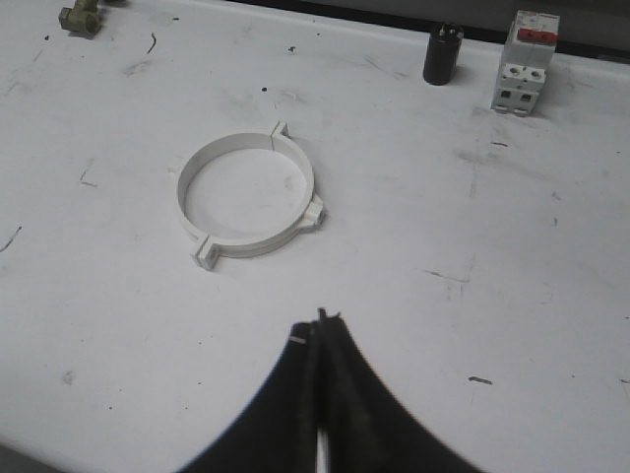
| far object point (x=568, y=249) vs point (x=329, y=352) | point (x=568, y=249) |
| point (x=62, y=120) distance from viewpoint (m) | 0.49 |
| camera depth of point (x=331, y=298) (m) | 0.37 |
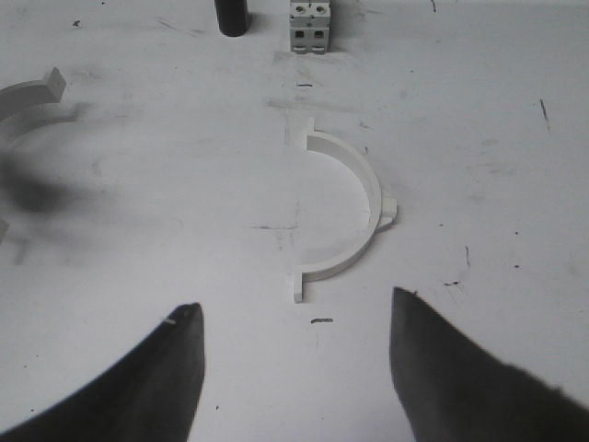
| far object point (x=490, y=76) vs point (x=292, y=293) | point (x=490, y=76) |
| point (x=195, y=235) distance from viewpoint (m) | 0.35 |
| camera depth of point (x=368, y=264) (m) | 0.34 |
